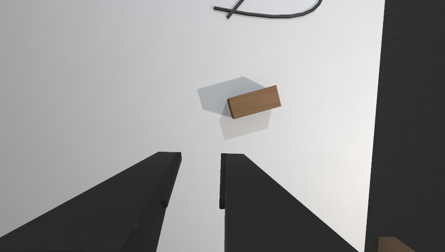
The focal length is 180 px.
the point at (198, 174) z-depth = 0.393 meters
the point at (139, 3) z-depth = 0.359 meters
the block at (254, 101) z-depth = 0.323 meters
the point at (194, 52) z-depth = 0.369 meters
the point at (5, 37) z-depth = 0.361 meters
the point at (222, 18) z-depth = 0.364 meters
